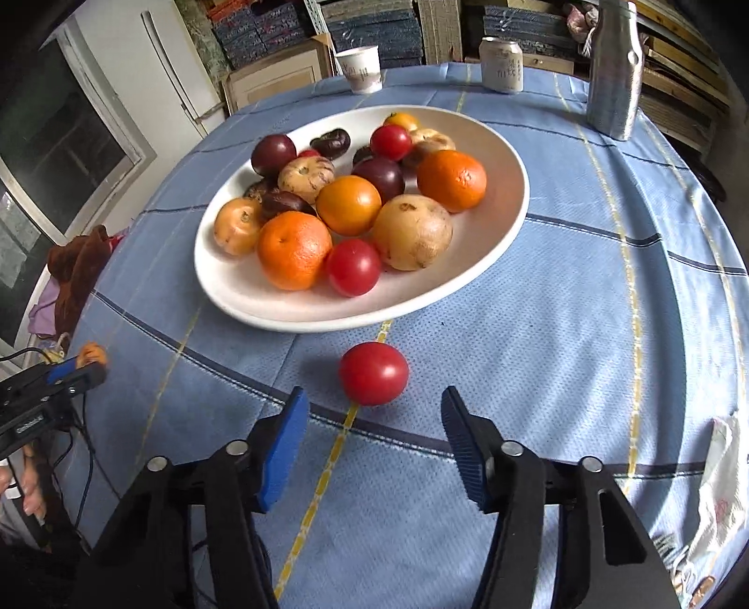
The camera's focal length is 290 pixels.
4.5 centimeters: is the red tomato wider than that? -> no
